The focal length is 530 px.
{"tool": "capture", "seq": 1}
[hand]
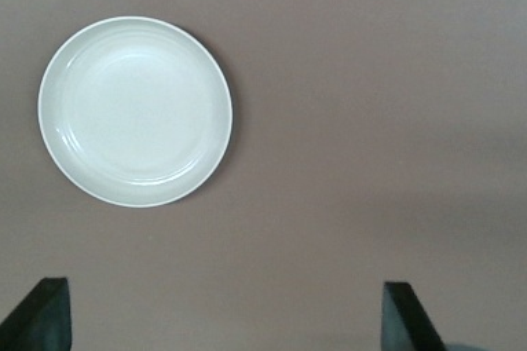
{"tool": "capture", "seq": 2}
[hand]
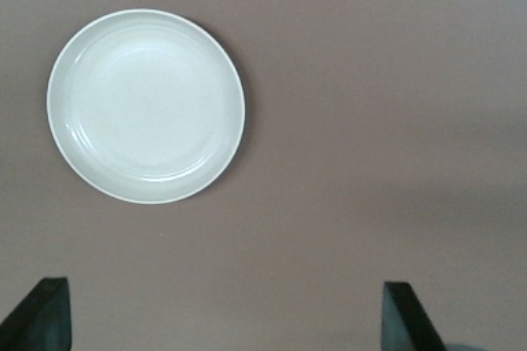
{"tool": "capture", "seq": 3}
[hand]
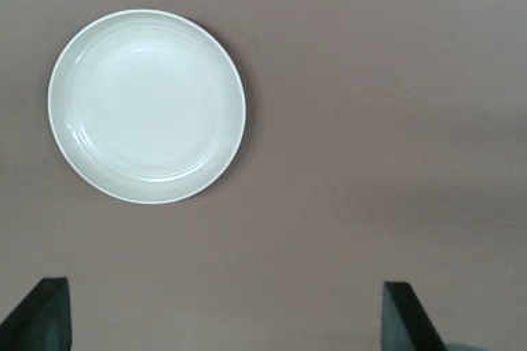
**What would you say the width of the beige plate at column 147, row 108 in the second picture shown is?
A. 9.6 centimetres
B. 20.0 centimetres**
B

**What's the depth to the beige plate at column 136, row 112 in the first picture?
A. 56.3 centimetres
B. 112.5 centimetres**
A

